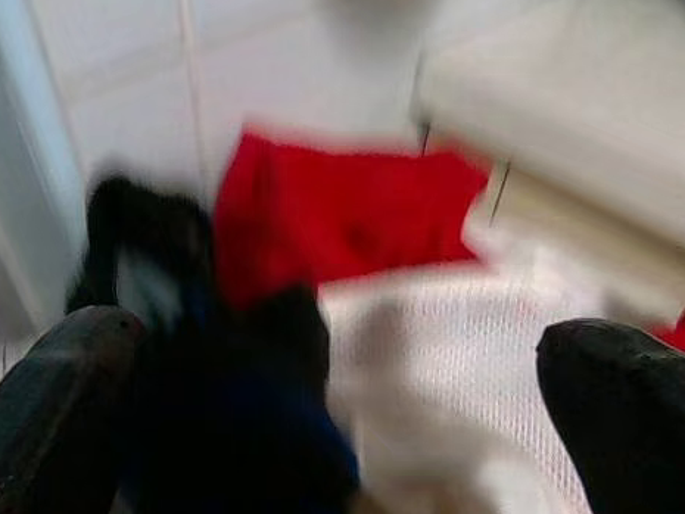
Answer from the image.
### Is it the surface at (176, 230) or the surface at (424, 277) that's farther from the camera?
Of the surface at (176, 230) and the surface at (424, 277), the more remote from the camera is the surface at (424, 277).

### the red garment at (343, 214) further than 0.5 meters from cam
Write 1 for yes and 0 for no.
0

### Please report the distance between the lens and the surface at (124, 302). Roughly is fine.
The surface at (124, 302) lies at roughly 0.15 meters from the camera.

